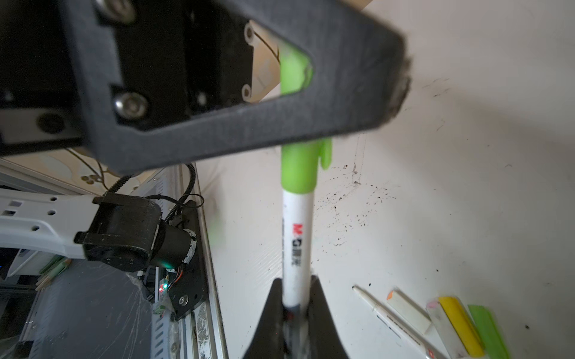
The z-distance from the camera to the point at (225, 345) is 267 mm.
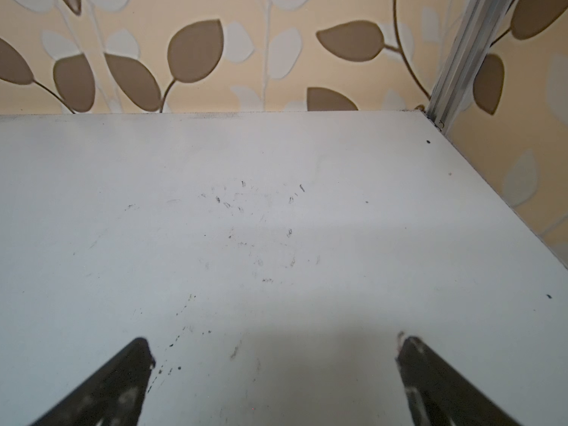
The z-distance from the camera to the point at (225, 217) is 268 mm.
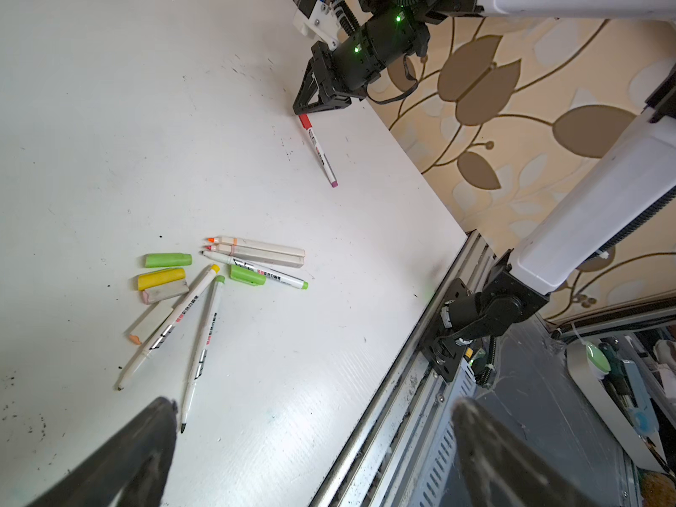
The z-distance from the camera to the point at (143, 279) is 248 mm.
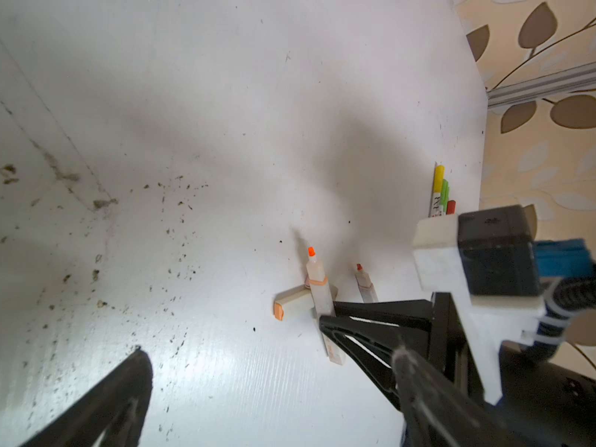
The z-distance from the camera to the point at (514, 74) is 656 mm.
